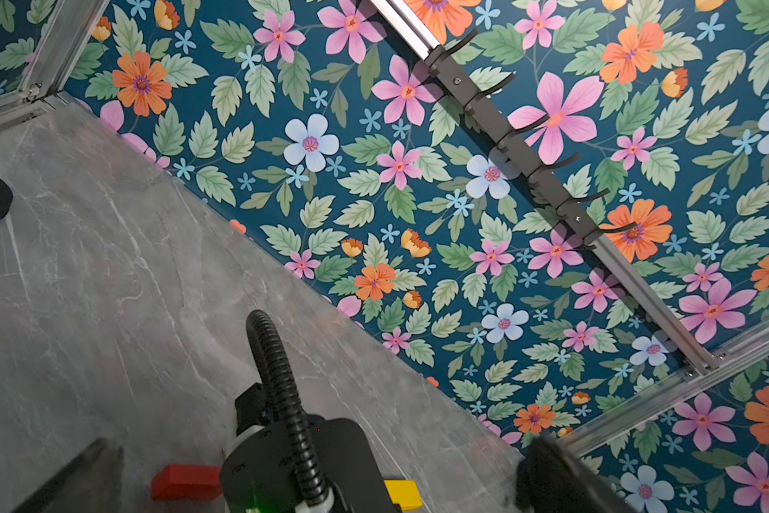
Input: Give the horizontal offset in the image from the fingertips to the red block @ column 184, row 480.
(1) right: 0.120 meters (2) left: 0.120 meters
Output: 2
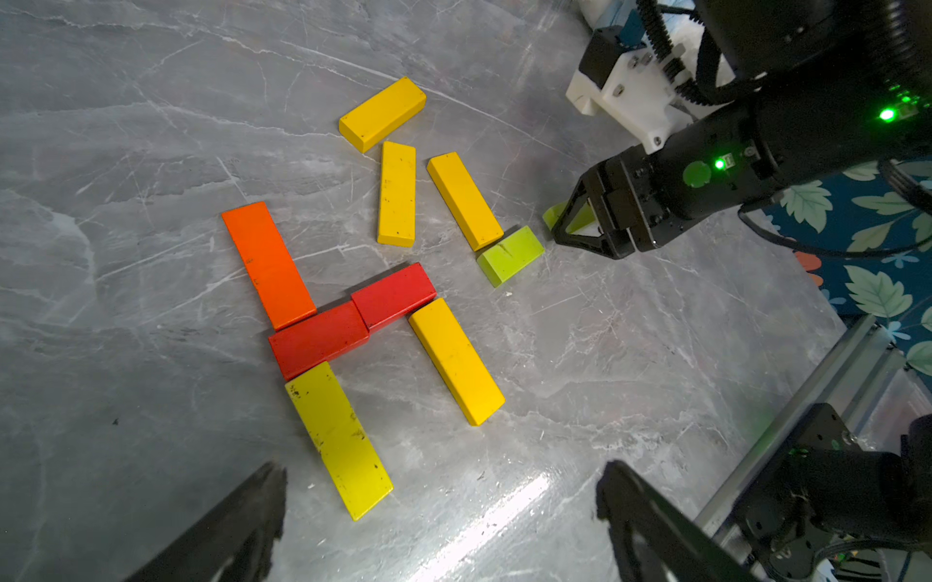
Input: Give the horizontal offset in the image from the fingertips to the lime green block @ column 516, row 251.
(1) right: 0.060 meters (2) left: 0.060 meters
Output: 1
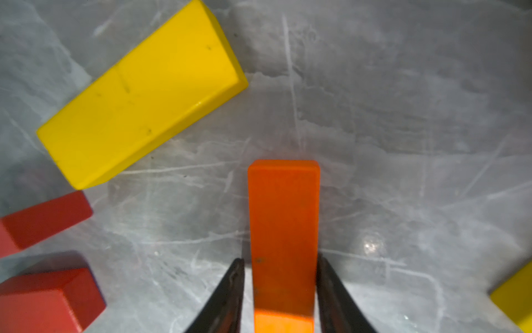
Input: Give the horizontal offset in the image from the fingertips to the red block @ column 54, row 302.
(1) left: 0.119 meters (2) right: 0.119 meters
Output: 1
